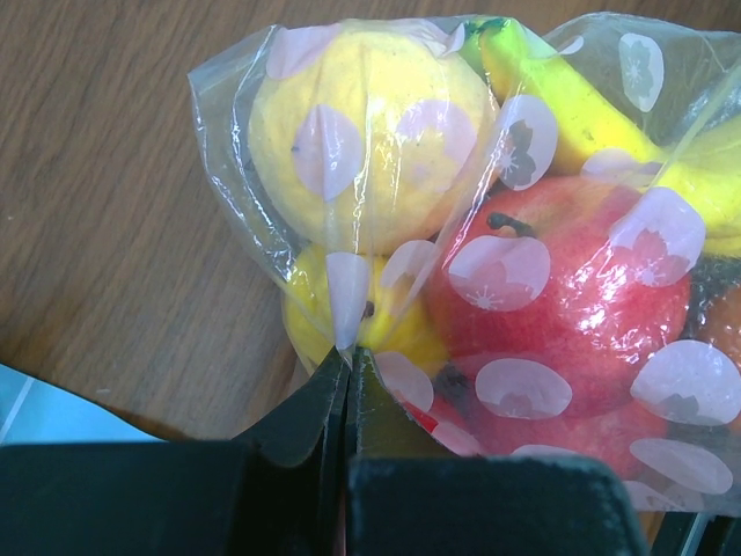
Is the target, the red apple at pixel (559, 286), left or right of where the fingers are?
Right

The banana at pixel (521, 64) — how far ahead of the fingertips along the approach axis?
6.3cm

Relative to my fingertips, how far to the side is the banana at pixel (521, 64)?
5.4cm right

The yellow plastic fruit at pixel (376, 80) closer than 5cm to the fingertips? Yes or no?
No

